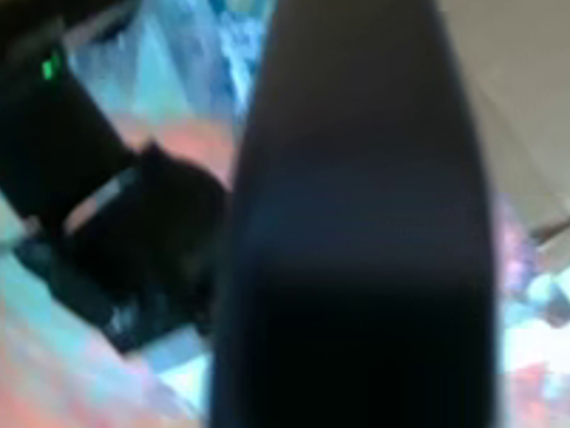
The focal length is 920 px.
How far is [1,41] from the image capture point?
1.300 ft

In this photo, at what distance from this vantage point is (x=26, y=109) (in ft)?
1.322

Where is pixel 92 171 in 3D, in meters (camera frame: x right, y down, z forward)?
(-0.085, -0.019, 0.408)

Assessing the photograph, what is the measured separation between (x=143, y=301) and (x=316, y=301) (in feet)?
1.164

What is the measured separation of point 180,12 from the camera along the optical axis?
1046 mm

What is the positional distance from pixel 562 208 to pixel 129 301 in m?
0.677

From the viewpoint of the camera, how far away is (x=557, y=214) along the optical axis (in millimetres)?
978

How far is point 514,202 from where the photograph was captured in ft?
3.247

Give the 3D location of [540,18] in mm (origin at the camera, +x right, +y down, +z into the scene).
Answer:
(247, -190, 883)

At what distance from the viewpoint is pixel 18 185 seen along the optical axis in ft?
1.326

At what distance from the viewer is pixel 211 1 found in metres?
1.026

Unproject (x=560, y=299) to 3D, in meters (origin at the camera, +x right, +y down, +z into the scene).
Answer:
(0.304, 0.093, 1.027)

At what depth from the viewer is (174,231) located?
404 millimetres

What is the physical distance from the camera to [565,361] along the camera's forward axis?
1066mm
